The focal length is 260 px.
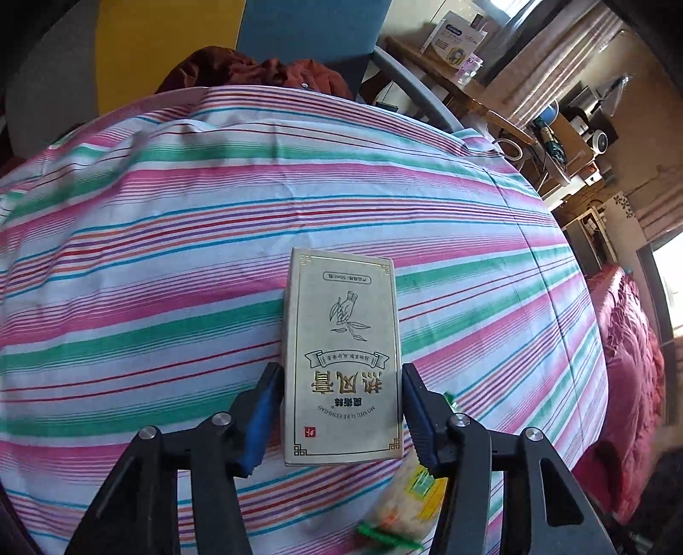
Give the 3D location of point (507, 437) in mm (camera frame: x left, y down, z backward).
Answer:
(-58, 48, -67)

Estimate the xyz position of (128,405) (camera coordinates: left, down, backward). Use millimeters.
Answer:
(120, 60, -103)

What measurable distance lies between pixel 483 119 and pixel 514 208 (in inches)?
22.72

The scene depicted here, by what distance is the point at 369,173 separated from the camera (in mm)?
230

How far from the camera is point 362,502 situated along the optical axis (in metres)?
0.129

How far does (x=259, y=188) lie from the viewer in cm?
18.2

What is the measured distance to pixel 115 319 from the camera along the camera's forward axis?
0.115 metres

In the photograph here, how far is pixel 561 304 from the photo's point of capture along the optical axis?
11.89 inches

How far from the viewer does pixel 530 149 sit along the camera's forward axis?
3.380 ft

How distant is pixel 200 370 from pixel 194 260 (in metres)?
0.069

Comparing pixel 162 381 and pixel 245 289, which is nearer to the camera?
pixel 162 381

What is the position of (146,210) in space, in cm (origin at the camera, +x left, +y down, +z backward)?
(13.7, -6.3, -14.1)

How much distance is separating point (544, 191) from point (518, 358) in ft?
6.214

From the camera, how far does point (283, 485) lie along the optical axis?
12.0cm

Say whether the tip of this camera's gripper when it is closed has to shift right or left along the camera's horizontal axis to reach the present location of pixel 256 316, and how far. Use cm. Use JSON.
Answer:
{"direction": "left", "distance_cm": 5.0}

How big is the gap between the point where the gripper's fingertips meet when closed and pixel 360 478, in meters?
0.079

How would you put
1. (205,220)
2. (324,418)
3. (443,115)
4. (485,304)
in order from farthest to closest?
(443,115), (485,304), (205,220), (324,418)

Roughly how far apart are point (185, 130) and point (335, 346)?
0.195 meters

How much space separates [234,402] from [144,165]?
0.582ft

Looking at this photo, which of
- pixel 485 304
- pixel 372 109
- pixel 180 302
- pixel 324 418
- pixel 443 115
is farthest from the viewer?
pixel 443 115

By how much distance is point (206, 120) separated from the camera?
171mm

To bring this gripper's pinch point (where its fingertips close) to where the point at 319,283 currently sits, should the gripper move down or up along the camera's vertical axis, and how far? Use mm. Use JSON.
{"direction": "up", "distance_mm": 42}

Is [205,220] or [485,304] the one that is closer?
[205,220]

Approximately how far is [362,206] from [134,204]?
18.2cm

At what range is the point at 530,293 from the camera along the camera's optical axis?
0.270 metres

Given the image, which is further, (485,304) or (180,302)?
(485,304)

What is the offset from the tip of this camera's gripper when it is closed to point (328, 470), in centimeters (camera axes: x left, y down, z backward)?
(0.7, 6.7, -0.2)
